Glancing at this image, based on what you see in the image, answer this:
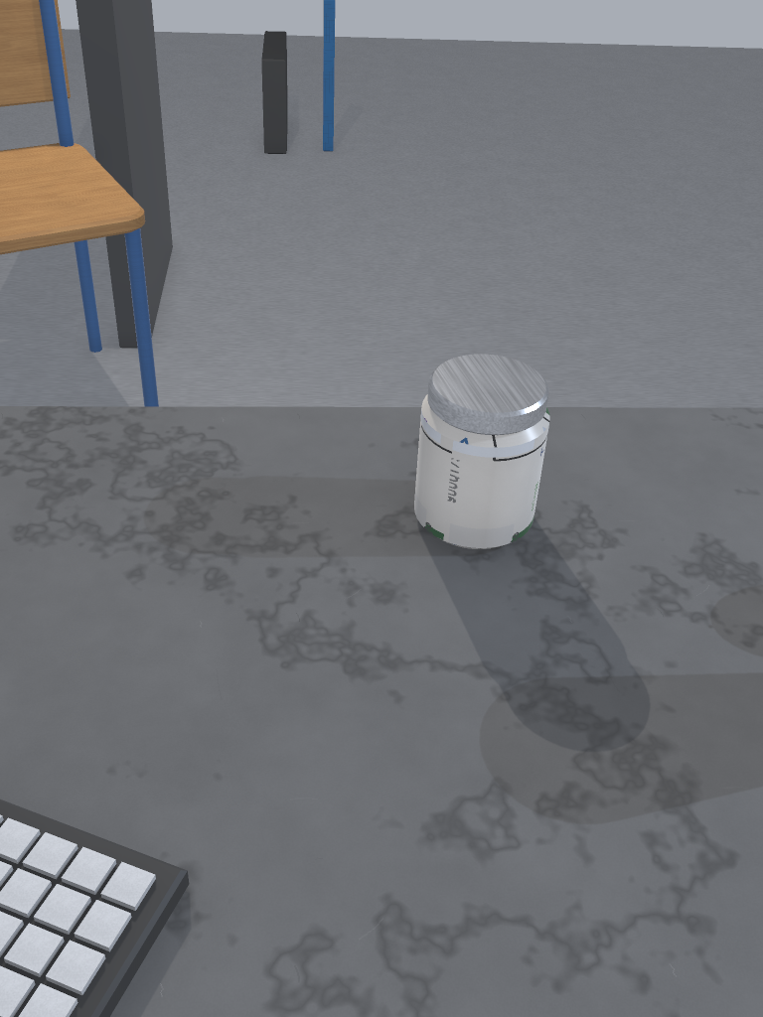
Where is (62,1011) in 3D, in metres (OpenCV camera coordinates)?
(-0.119, 0.188, 0.390)

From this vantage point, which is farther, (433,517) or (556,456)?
(556,456)

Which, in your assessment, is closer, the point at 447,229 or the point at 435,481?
the point at 435,481

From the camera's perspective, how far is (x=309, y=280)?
2.68 metres

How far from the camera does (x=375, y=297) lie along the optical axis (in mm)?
2619

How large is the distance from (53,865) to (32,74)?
1888 millimetres

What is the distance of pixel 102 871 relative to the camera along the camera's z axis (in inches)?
17.20

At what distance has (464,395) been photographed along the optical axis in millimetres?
592

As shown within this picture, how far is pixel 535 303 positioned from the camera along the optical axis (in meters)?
2.63

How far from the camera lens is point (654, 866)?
1.539 feet

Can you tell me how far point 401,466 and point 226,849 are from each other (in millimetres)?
312

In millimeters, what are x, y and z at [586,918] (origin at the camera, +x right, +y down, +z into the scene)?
(88, 175, 448)

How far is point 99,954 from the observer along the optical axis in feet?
1.34

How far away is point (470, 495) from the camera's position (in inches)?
23.96

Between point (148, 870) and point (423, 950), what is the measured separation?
0.12 metres

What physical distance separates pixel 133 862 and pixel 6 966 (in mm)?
62

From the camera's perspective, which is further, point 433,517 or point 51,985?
point 433,517
